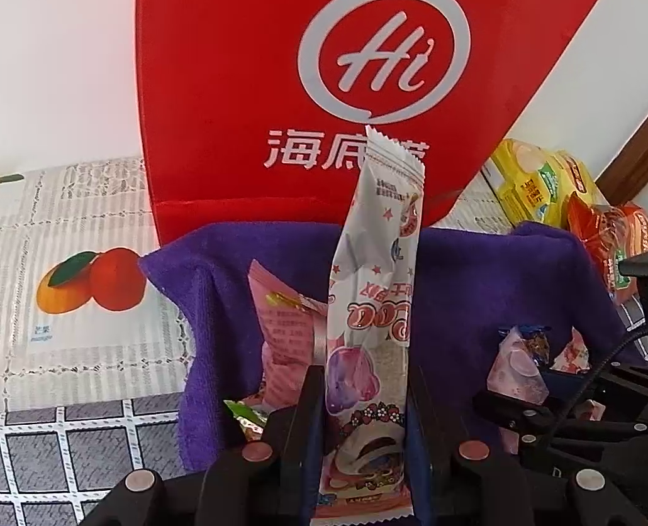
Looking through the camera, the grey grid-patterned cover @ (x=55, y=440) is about 0.159 metres away.
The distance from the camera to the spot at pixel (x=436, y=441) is 0.077 metres.
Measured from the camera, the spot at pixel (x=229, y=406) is 0.167 metres away.
